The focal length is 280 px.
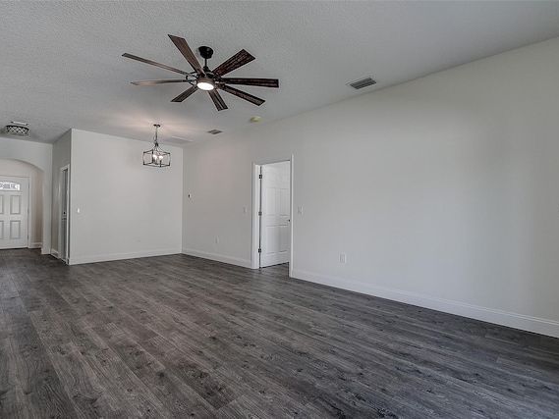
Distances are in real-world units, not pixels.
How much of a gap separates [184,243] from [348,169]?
5.26 metres

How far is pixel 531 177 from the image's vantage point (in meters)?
2.81

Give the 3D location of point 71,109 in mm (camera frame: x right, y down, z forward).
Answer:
(-3520, -1696, 4725)

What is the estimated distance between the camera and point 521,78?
2889 millimetres

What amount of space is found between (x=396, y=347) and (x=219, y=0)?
3341 mm

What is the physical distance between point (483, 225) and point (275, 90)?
3113mm

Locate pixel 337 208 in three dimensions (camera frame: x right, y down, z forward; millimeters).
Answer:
(929, -17, 4421)

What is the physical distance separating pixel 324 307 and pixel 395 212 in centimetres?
160

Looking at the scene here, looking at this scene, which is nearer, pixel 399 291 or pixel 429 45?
pixel 429 45

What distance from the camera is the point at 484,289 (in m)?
3.07

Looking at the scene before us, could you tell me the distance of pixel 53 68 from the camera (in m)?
3.32

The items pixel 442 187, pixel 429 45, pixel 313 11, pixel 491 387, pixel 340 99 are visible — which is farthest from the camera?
pixel 340 99

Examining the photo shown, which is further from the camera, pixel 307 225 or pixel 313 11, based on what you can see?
pixel 307 225

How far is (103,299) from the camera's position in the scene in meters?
3.77

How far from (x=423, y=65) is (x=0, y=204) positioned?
36.0ft

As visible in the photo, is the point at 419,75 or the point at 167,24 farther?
the point at 419,75

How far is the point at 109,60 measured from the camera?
314cm

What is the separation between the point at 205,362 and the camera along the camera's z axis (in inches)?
88.9

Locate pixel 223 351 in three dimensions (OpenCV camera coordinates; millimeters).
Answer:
(-488, 1246, 2431)

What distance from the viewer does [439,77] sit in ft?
11.2

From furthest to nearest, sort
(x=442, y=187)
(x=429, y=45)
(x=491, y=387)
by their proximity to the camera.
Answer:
(x=442, y=187)
(x=429, y=45)
(x=491, y=387)

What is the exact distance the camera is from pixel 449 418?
1.67 m

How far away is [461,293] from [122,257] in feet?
22.4
